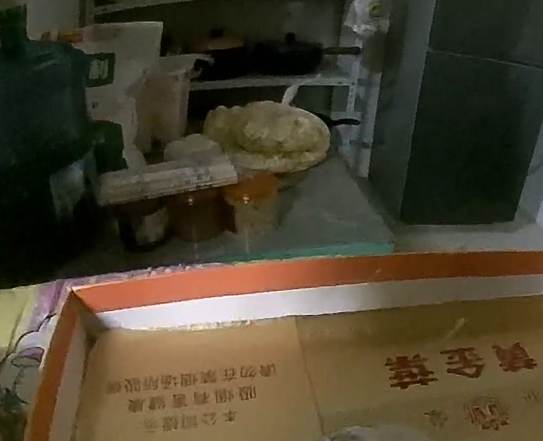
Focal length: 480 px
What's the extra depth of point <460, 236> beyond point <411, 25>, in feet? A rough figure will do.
1 ft
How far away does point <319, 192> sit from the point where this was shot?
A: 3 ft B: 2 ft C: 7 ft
A
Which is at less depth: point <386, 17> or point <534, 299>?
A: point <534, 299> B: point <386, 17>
A
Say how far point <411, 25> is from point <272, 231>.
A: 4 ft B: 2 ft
A
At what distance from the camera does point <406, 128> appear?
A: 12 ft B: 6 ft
B
